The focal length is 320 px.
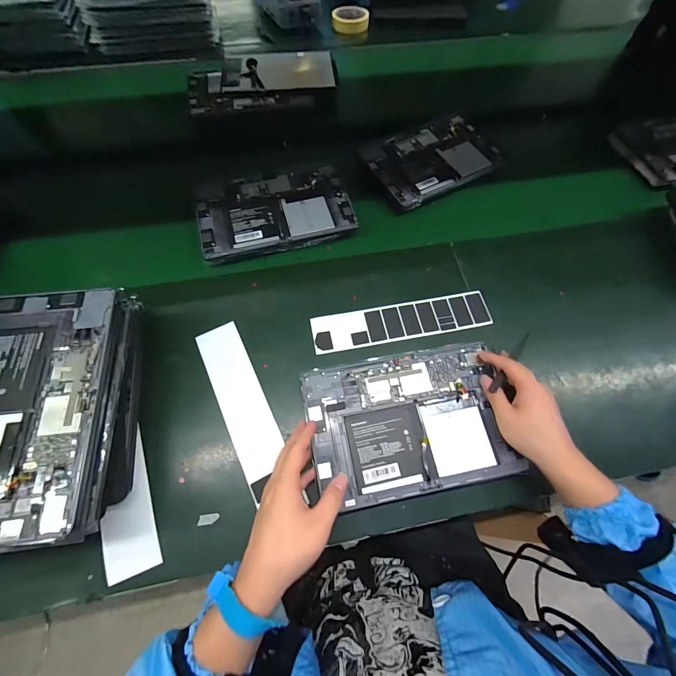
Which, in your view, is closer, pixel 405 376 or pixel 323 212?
pixel 405 376

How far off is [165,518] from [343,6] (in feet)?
3.826

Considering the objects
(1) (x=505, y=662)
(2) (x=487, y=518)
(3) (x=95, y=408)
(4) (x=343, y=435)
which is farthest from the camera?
(2) (x=487, y=518)

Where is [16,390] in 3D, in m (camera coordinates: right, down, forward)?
(-0.331, 0.054, 0.333)

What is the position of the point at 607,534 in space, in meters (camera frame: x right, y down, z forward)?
(0.262, 0.191, 0.314)

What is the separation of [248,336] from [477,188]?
0.483 metres

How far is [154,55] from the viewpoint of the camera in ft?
2.544

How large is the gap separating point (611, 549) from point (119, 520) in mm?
518

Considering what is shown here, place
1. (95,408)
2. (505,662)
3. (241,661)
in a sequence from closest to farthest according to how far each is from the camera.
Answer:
(505,662) < (241,661) < (95,408)

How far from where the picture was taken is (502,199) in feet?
1.943

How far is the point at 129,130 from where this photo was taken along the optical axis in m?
0.851

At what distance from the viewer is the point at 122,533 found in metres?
0.368

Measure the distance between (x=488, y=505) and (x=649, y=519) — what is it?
145mm

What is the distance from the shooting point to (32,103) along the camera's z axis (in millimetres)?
774

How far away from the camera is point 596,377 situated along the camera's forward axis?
0.460 meters

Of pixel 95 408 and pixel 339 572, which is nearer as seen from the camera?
pixel 95 408

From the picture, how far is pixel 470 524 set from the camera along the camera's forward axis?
21.21 inches

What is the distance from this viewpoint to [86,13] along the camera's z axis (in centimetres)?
68.9

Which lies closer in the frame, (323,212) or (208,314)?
(208,314)

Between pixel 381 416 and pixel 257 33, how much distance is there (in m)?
1.001

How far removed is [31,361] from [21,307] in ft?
0.248

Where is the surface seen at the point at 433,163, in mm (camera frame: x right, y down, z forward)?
(173, -316, 585)

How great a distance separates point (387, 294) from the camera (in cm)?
49.9
